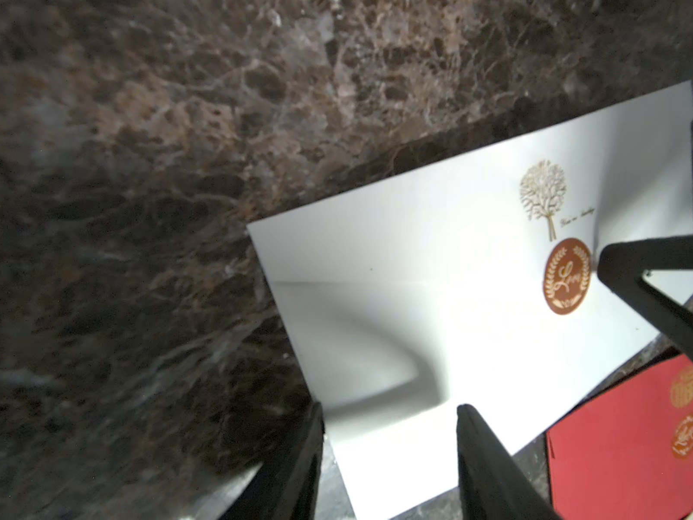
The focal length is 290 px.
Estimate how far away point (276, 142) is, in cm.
8.4
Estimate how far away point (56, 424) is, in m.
0.07
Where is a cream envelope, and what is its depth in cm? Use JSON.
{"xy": [406, 271], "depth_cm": 10.0}
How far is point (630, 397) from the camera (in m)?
0.16
